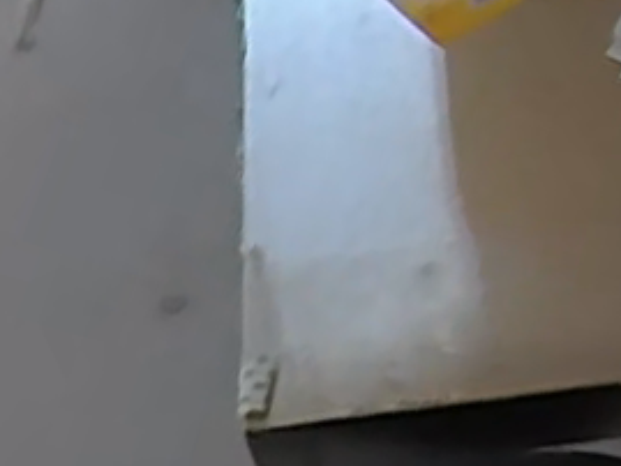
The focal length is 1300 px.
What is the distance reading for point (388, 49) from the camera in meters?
0.46

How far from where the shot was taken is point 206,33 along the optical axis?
1.10m

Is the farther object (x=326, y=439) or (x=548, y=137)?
(x=548, y=137)

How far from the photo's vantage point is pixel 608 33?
0.44m

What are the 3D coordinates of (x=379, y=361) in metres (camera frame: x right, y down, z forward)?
(0.020, 0.037, 0.378)

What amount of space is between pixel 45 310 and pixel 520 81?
63.3 cm

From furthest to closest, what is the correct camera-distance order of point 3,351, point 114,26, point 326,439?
point 114,26 > point 3,351 > point 326,439

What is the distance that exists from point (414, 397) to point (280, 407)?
0.04m

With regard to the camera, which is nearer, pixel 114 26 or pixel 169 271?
pixel 169 271

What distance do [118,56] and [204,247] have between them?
0.22 metres

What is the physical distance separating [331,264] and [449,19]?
0.11 m

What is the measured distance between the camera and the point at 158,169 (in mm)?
1070

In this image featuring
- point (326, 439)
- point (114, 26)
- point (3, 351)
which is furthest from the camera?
point (114, 26)

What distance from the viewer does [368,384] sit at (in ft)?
1.23

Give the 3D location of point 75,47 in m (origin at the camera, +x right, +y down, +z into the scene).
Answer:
(-0.204, -0.163, 1.153)

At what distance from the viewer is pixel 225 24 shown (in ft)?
3.59

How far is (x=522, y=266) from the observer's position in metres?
0.39

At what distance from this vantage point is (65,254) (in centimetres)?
103.3

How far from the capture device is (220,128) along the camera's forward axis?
3.483ft

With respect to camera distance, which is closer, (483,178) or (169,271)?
(483,178)

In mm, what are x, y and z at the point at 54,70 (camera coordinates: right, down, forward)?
(-221, -142, 1153)

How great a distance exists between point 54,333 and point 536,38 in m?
0.62

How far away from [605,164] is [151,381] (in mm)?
610
